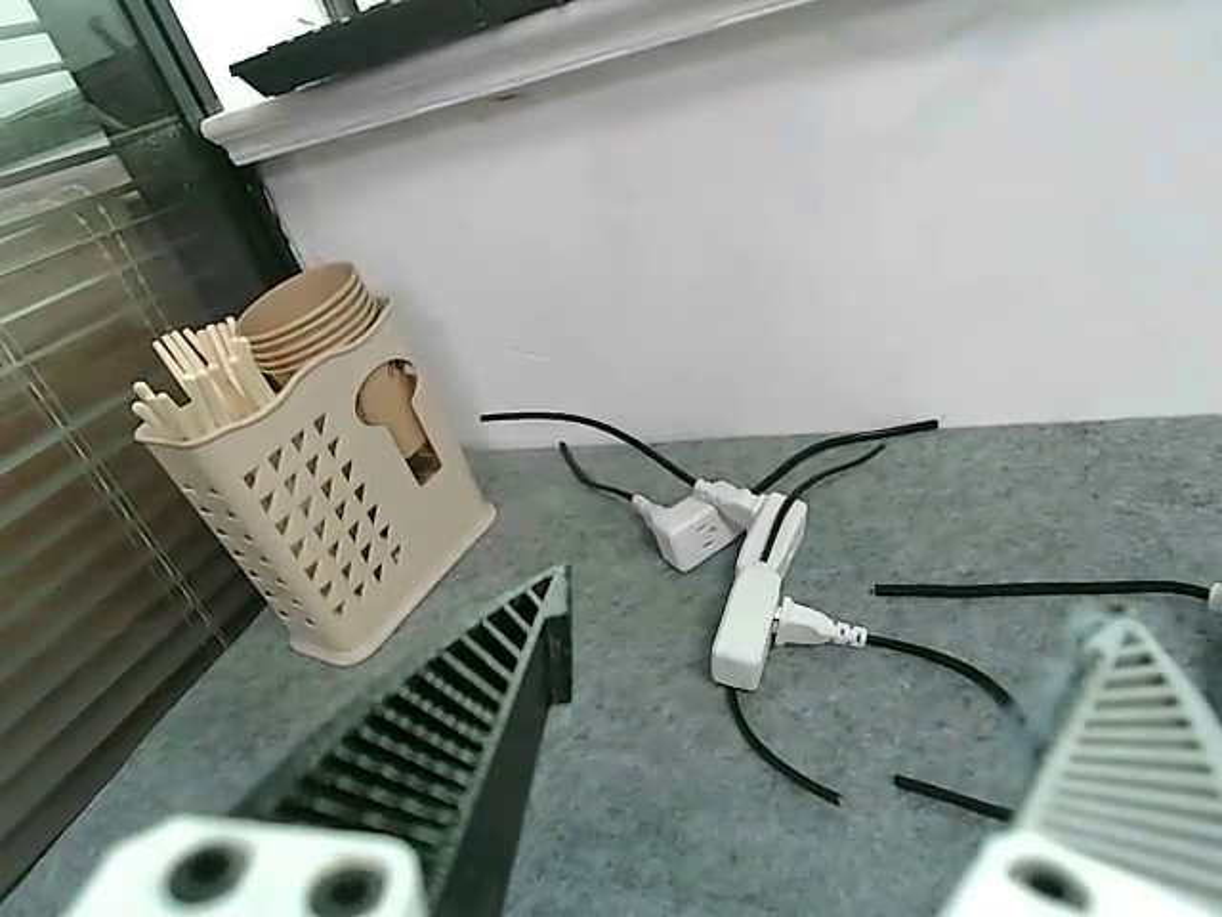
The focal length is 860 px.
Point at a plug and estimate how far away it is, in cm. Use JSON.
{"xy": [690, 530], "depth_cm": 44.6}
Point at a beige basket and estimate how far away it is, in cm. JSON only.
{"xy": [308, 491], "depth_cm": 44.0}
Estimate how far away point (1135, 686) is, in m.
0.092
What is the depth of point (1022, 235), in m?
0.416
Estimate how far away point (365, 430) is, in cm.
46.7
